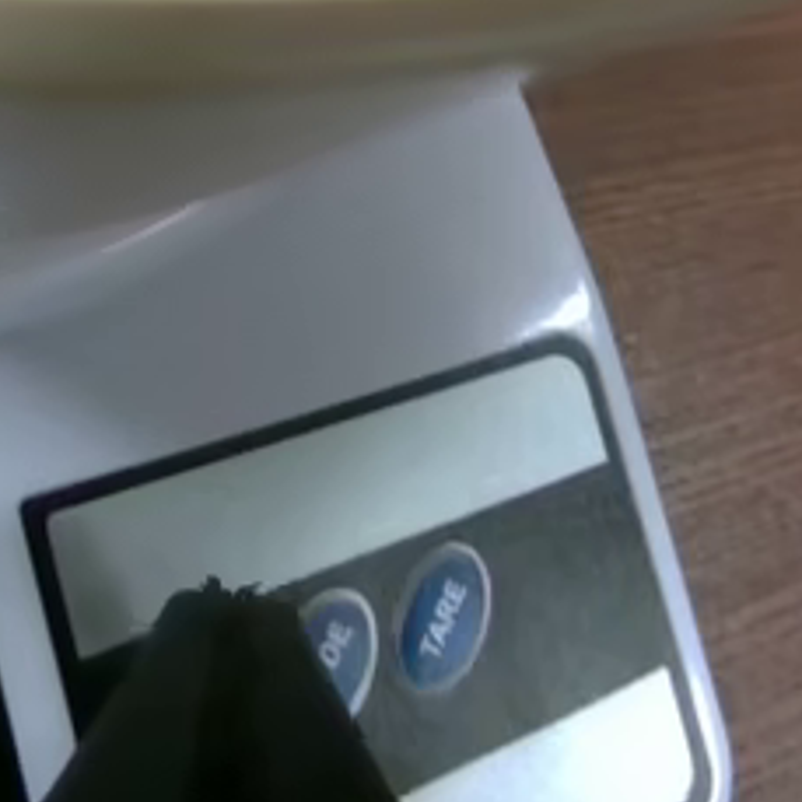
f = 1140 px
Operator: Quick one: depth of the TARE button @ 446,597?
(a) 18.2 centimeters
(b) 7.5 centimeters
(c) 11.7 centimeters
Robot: c
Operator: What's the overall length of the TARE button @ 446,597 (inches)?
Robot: 0.6 inches
